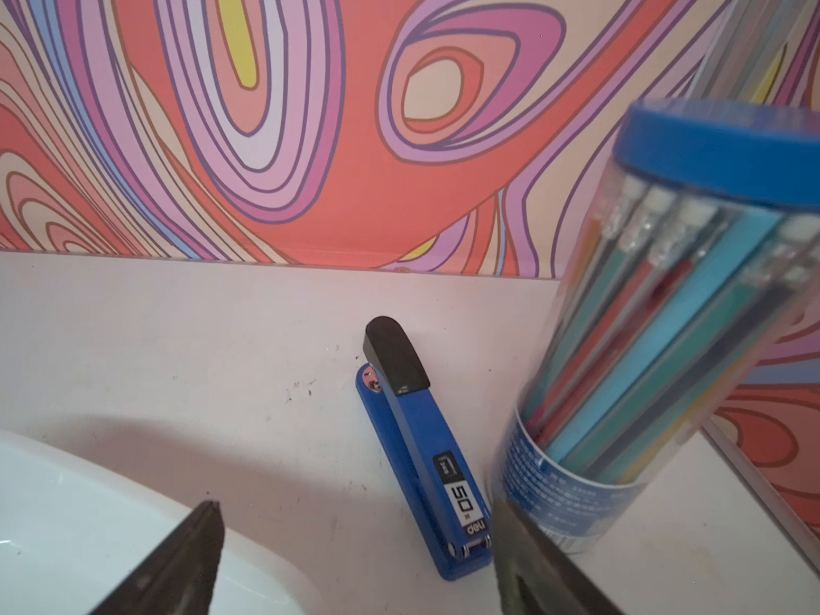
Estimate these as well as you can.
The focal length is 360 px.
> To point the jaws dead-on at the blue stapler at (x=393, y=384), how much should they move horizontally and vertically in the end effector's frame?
0.02 m right, then 0.05 m down
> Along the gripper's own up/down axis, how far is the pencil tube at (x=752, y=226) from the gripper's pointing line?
0.07 m up
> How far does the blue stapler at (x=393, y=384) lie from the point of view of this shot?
Approx. 0.23 m
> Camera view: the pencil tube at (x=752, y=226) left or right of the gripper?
Right
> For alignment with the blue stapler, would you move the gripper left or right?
Right
